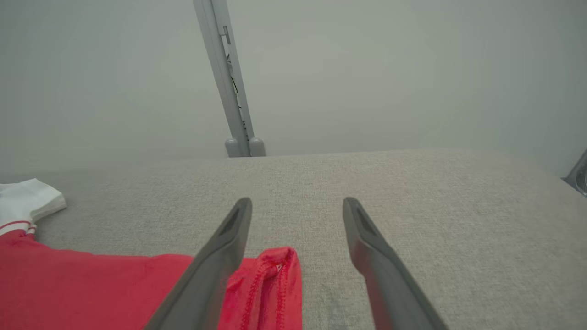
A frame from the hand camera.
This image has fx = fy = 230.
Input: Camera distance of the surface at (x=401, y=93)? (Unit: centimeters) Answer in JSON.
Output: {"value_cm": 53.6}
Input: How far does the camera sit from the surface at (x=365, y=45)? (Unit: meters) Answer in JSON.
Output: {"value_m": 0.477}
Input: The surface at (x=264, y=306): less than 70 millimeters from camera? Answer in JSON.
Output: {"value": false}
